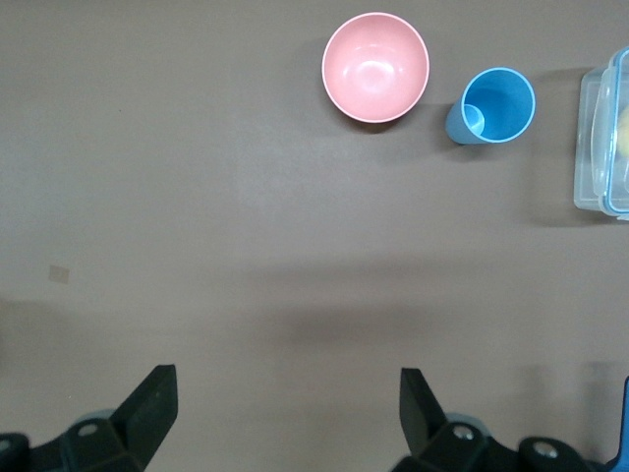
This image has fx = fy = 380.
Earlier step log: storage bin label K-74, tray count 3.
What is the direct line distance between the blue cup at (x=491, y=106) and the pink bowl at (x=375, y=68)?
The pink bowl at (x=375, y=68) lies at a distance from the blue cup at (x=491, y=106) of about 16.3 cm.
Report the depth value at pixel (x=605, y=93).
The image puts pixel (x=605, y=93) at a depth of 47.1 cm.
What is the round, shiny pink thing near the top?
It is a pink bowl.
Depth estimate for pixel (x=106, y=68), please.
The depth at pixel (x=106, y=68) is 54.1 cm.
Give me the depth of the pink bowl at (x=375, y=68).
Measured from the camera, the pink bowl at (x=375, y=68) is 51.7 cm away.
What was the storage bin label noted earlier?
It was K-74.
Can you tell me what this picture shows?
It shows a plain greyish surface with a bowl, a cup and a clear lidded container near the top, and black gripper parts along the bottom edge.
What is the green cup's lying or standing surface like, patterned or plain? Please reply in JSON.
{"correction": "the cup is blue, not green", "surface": "mostly plain, greyish"}
